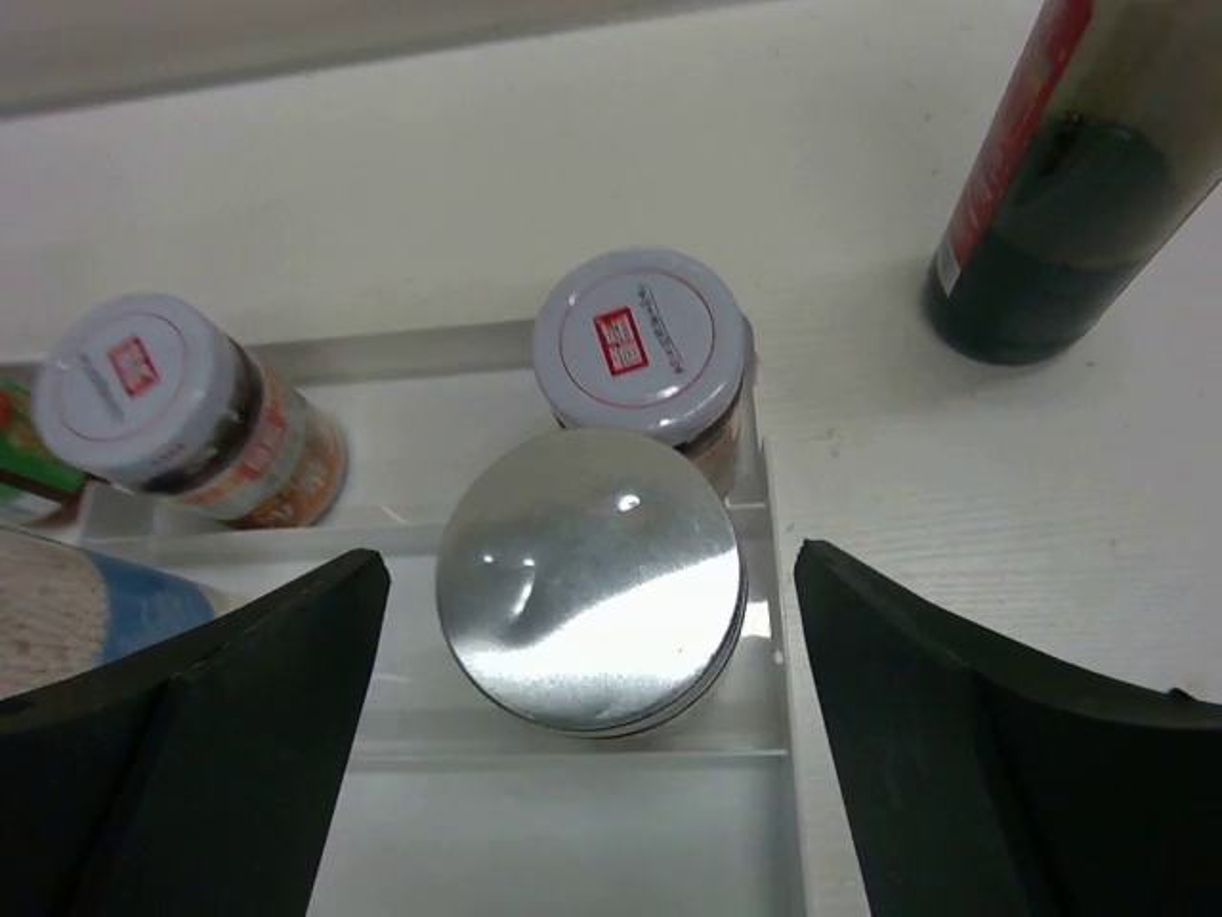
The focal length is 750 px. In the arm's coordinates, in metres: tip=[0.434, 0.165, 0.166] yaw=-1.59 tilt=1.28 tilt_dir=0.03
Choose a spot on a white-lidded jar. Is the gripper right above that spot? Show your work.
White-lidded jar: pixel (642, 335)
Where the gripper would land: (589, 562)
Error right in the image ≈ 0.008 m
Error up in the image ≈ 0.077 m
Image right, in the arm's axes = (cos(yaw), sin(yaw)) = (cos(-1.59), sin(-1.59)) = (-0.019, -1.000)
Image up, in the arm's axes = (-sin(yaw), cos(yaw)) = (1.000, -0.019)
Move = error right × image right + error up × image up = 0.008 × (-0.019, -1.000) + 0.077 × (1.000, -0.019) = (0.077, -0.009) m
Goal = tip + move = (0.434, 0.165) + (0.077, -0.009) = (0.511, 0.156) m
Distance to move = √(0.077² + (-0.009)²) = 0.078 m
Lined up (within 0.02 m)? 0.078 ≥ 0.02, so no
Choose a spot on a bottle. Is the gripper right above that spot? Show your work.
Bottle: pixel (1100, 153)
Where the gripper would land: (589, 562)
Error right in the image ≈ 0.131 m
Error up in the image ≈ 0.109 m
Image right, in the arm's axes = (cos(yaw), sin(yaw)) = (cos(-1.59), sin(-1.59)) = (-0.019, -1.000)
Image up, in the arm's axes = (-sin(yaw), cos(yaw)) = (1.000, -0.019)
Move = error right × image right + error up × image up = 0.131 × (-0.019, -1.000) + 0.109 × (1.000, -0.019) = (0.107, -0.133) m
Goal = tip + move = (0.434, 0.165) + (0.107, -0.133) = (0.541, 0.032) m
Distance to move = √(0.107² + (-0.133)²) = 0.171 m
Lined up (within 0.02 m)? 0.171 ≥ 0.02, so no
